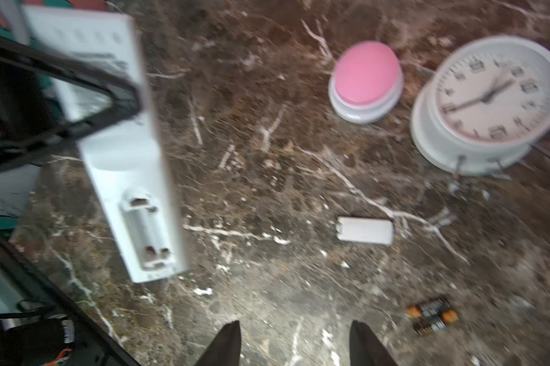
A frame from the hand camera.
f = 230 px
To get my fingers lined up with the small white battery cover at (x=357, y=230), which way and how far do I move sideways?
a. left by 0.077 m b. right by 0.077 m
b
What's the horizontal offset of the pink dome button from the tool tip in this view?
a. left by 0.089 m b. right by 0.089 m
b
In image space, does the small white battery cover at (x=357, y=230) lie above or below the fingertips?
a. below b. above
b
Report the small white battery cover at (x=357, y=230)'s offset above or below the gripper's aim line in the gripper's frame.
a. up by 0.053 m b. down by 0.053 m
b
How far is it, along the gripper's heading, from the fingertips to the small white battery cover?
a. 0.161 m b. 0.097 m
a
